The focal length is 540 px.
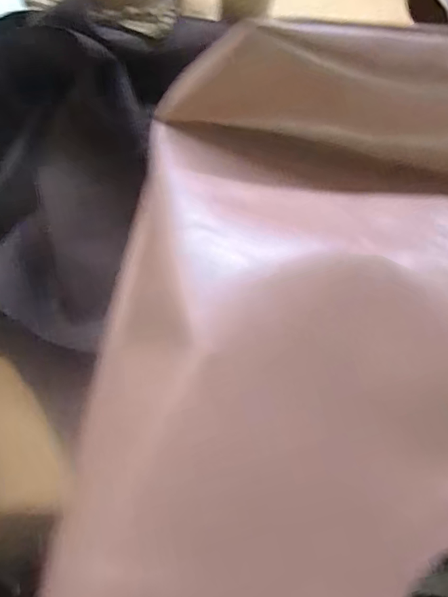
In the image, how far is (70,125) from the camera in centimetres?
36.3

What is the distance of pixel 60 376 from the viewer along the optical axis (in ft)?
1.239

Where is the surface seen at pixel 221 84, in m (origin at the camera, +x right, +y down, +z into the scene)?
(-0.001, -0.109, 0.250)

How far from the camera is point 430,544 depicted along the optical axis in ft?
0.714

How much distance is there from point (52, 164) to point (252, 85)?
0.174 metres

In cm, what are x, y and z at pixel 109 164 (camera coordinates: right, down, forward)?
(-7.9, -9.7, 35.9)

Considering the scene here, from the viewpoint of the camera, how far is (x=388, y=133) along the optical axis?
0.853 ft

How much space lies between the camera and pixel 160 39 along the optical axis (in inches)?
14.50

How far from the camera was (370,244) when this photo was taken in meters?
0.245

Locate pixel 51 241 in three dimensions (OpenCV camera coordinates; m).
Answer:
(-0.114, -0.043, 0.356)

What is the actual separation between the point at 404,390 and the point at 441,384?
1.7cm

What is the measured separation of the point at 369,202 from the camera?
10.09 inches

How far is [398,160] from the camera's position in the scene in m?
0.269

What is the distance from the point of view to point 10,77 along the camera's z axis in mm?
355
